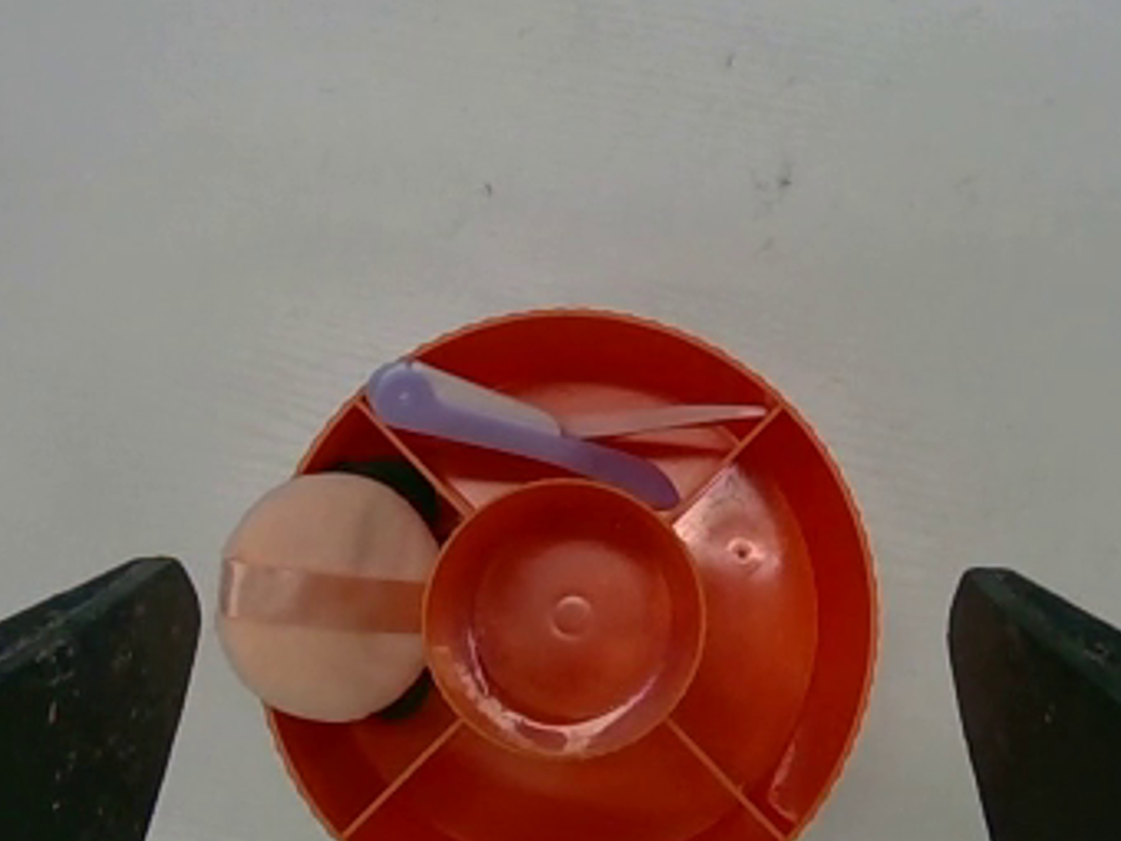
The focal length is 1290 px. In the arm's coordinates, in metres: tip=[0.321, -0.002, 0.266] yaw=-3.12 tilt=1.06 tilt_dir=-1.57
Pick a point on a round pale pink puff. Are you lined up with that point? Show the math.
Round pale pink puff: pixel (321, 595)
Where the gripper would land if lowered vertically: (572, 629)
Gap right in the image ~ -0.057 m
Gap up in the image ~ 0.007 m
Image right, in the arm's axes = (cos(yaw), sin(yaw)) = (cos(-3.12), sin(-3.12)) = (-1.000, -0.022)
Image up, in the arm's axes = (-sin(yaw), cos(yaw)) = (0.022, -1.000)
Move = gap right * image right + gap up * image up = -0.057 * (-1.000, -0.022) + 0.007 * (0.022, -1.000) = (0.057, -0.006) m
Goal = tip + move = (0.321, -0.002) + (0.057, -0.006) = (0.378, -0.008) m
Length of the move = sqrt(0.057**2 + (-0.006)**2) = 0.057 m
Lined up (within 0.02 m)? 0.057 >= 0.02, so no
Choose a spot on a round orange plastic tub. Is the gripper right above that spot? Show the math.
Round orange plastic tub: pixel (733, 737)
Where the gripper would land if lowered vertically: (572, 629)
Gap right in the image ~ 0.040 m
Gap up in the image ~ -0.025 m
Image right, in the arm's axes = (cos(yaw), sin(yaw)) = (cos(-3.12), sin(-3.12)) = (-1.000, -0.022)
Image up, in the arm's axes = (-sin(yaw), cos(yaw)) = (0.022, -1.000)
Move = gap right * image right + gap up * image up = 0.040 * (-1.000, -0.022) + (-0.025) * (0.022, -1.000) = (-0.041, 0.024) m
Goal = tip + move = (0.321, -0.002) + (-0.041, 0.024) = (0.280, 0.022) m
Length of the move = sqrt((-0.041)**2 + 0.024**2) = 0.048 m
Lined up (within 0.02 m)? 0.048 >= 0.02, so no
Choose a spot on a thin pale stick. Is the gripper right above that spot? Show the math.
Thin pale stick: pixel (667, 420)
Where the gripper would land if lowered vertically: (572, 629)
Gap right in the image ~ 0.023 m
Gap up in the image ~ 0.053 m
Image right, in the arm's axes = (cos(yaw), sin(yaw)) = (cos(-3.12), sin(-3.12)) = (-1.000, -0.022)
Image up, in the arm's axes = (-sin(yaw), cos(yaw)) = (0.022, -1.000)
Move = gap right * image right + gap up * image up = 0.023 * (-1.000, -0.022) + 0.053 * (0.022, -1.000) = (-0.022, -0.054) m
Goal = tip + move = (0.321, -0.002) + (-0.022, -0.054) = (0.299, -0.056) m
Length of the move = sqrt((-0.022)**2 + (-0.054)**2) = 0.058 m
Lined up (within 0.02 m)? 0.058 >= 0.02, so no
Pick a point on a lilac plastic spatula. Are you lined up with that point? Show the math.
Lilac plastic spatula: pixel (519, 433)
Where the gripper would land if lowered vertically: (572, 629)
Gap right in the image ~ -0.014 m
Gap up in the image ~ 0.048 m
Image right, in the arm's axes = (cos(yaw), sin(yaw)) = (cos(-3.12), sin(-3.12)) = (-1.000, -0.022)
Image up, in the arm's axes = (-sin(yaw), cos(yaw)) = (0.022, -1.000)
Move = gap right * image right + gap up * image up = -0.014 * (-1.000, -0.022) + 0.048 * (0.022, -1.000) = (0.015, -0.048) m
Goal = tip + move = (0.321, -0.002) + (0.015, -0.048) = (0.336, -0.050) m
Length of the move = sqrt(0.015**2 + (-0.048)**2) = 0.050 m
Lined up (within 0.02 m)? 0.050 >= 0.02, so no
